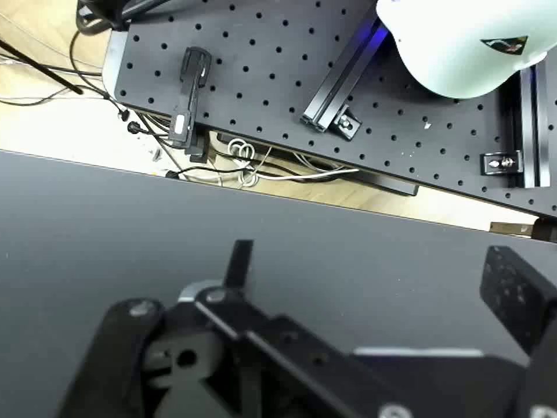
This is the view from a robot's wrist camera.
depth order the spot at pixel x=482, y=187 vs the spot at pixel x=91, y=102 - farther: the spot at pixel x=91, y=102
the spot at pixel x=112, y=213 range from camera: 0.484 meters
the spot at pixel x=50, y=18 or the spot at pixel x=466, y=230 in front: the spot at pixel x=466, y=230
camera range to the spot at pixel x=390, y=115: 0.479 meters
